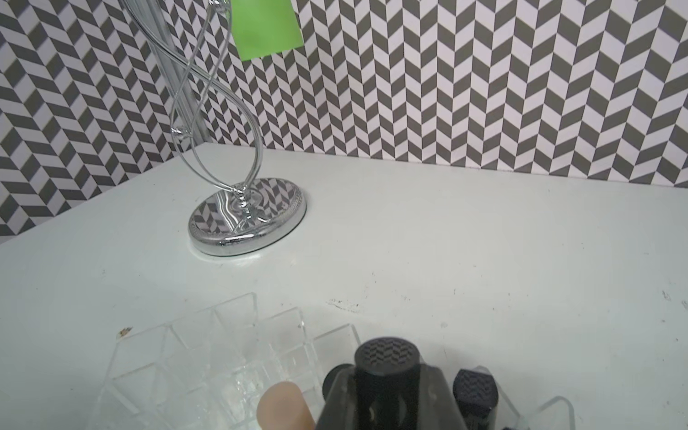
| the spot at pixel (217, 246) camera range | 38.4 centimeters |
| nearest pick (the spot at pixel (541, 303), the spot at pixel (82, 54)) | The spot at pixel (541, 303) |
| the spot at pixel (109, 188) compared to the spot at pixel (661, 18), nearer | The spot at pixel (661, 18) |
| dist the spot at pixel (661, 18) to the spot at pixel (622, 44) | 3.7 centimeters |
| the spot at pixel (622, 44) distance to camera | 32.5 centimeters |
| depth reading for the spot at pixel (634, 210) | 33.9 centimeters |
